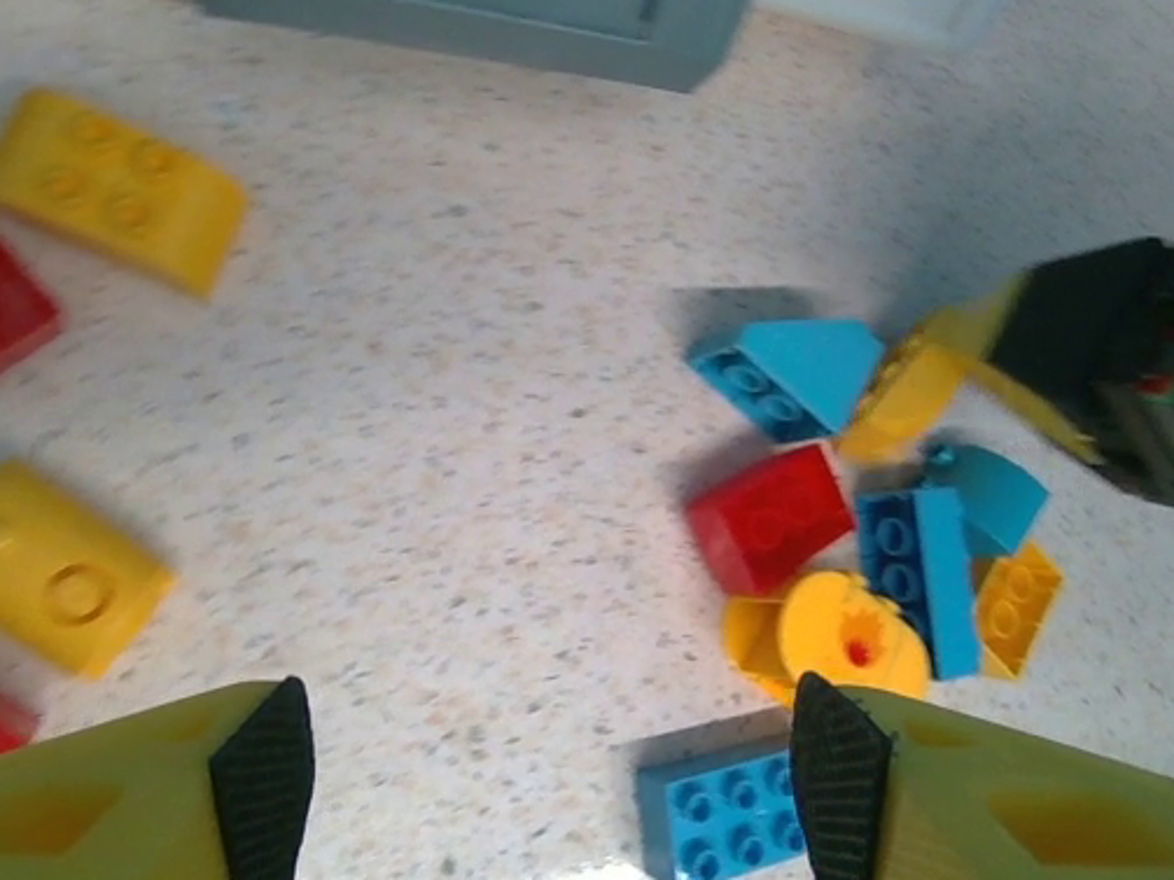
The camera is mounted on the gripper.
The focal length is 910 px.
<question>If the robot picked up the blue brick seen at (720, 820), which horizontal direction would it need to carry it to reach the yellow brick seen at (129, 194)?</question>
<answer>left</answer>
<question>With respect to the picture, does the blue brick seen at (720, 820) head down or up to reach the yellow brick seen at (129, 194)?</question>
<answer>up</answer>
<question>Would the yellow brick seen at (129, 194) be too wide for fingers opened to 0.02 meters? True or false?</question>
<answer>true</answer>
